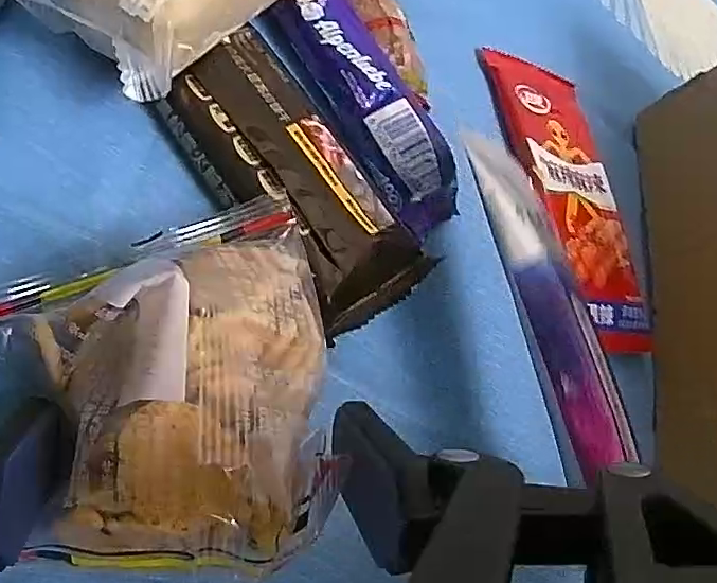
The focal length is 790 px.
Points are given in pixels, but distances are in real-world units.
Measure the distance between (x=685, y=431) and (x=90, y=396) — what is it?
0.892 ft

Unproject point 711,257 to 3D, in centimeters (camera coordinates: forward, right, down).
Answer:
(34.9, 16.9, -1.3)

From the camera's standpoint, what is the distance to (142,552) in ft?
0.423

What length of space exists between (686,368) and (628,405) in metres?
0.041

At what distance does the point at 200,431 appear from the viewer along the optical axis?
0.130 metres

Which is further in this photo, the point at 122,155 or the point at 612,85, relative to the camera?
the point at 612,85

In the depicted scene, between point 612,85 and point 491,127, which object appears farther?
point 612,85

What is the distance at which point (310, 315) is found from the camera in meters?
0.157

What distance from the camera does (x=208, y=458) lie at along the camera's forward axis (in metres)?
0.129

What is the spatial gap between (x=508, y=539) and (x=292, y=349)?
0.073m

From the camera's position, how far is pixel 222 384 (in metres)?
0.136

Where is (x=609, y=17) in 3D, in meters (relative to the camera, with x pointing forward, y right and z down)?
(0.476, 0.170, -0.172)

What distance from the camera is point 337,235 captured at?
22.4cm

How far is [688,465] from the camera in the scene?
12.26 inches

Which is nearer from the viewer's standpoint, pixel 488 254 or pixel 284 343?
pixel 284 343

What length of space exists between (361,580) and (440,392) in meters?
0.069

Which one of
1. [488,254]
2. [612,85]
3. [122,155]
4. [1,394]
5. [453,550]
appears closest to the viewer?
[453,550]

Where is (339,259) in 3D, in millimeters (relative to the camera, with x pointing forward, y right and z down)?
(222, -5, -9)

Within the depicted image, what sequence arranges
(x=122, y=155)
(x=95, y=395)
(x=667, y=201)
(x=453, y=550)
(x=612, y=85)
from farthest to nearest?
(x=612, y=85)
(x=667, y=201)
(x=122, y=155)
(x=95, y=395)
(x=453, y=550)

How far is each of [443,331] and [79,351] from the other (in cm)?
14.7

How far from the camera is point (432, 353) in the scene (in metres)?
0.256

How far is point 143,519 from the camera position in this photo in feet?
0.413

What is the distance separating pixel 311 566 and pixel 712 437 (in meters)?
0.196
